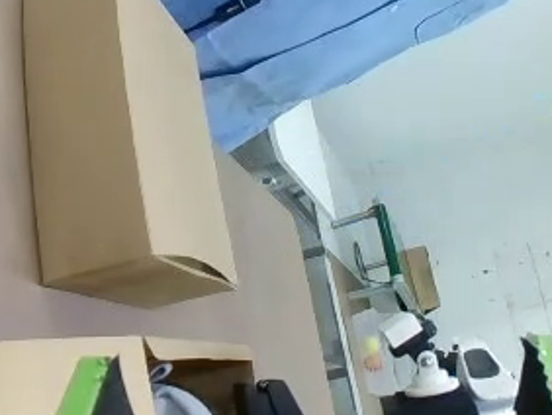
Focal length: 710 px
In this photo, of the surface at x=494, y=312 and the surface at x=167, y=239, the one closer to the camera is the surface at x=167, y=239.
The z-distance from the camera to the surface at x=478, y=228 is 13.5 feet.
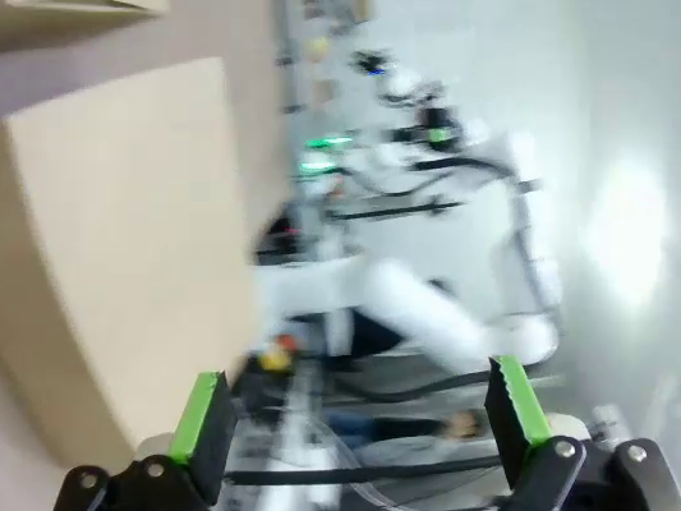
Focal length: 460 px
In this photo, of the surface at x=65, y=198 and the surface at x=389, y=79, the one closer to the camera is the surface at x=65, y=198.
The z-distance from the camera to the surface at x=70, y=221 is 0.7 feet.
